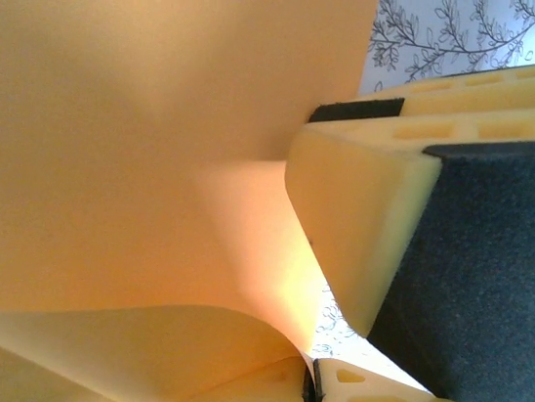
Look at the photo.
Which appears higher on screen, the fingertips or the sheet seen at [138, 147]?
the sheet seen at [138, 147]
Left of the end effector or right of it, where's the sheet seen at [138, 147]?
left
